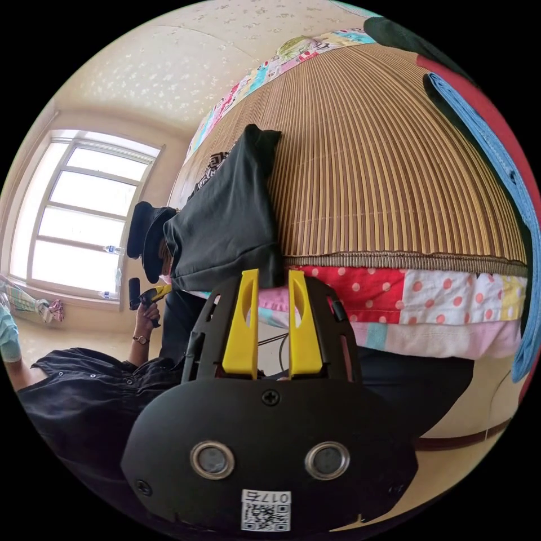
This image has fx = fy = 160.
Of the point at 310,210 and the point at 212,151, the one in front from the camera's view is the point at 310,210.
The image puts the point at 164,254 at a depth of 657 mm.
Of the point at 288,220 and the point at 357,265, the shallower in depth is the point at 357,265.
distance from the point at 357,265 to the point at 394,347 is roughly 98 mm
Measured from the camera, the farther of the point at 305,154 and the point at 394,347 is the point at 305,154.
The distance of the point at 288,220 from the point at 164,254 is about 698 mm.
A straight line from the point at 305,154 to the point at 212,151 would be 605 mm long.
